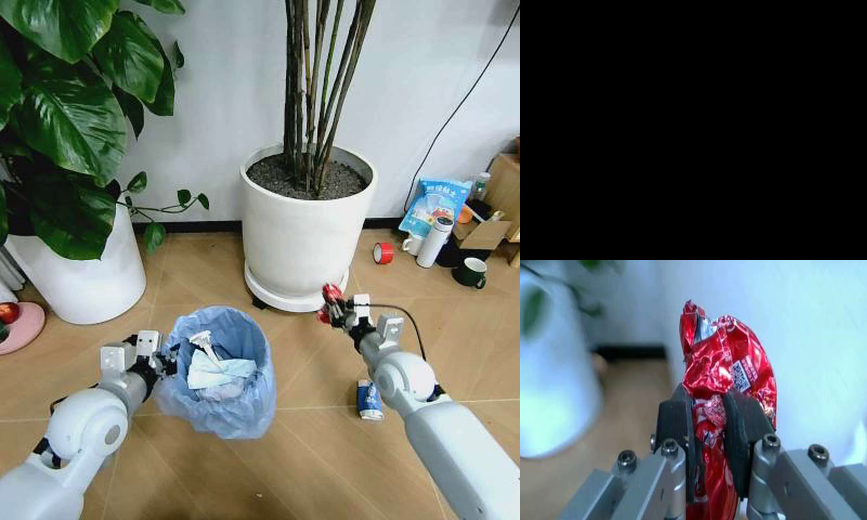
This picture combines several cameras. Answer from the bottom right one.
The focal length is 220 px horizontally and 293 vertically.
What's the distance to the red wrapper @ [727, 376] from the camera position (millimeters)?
The depth is 124 millimeters.
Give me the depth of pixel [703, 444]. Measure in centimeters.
Somewhere near 12 centimeters.
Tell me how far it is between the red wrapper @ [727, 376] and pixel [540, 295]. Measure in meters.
Roughly 0.48 meters in a straight line.
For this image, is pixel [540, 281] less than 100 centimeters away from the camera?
Yep.
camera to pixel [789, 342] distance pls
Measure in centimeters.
It's 24 centimeters away.
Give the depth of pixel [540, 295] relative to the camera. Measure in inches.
Estimated at 17 inches.
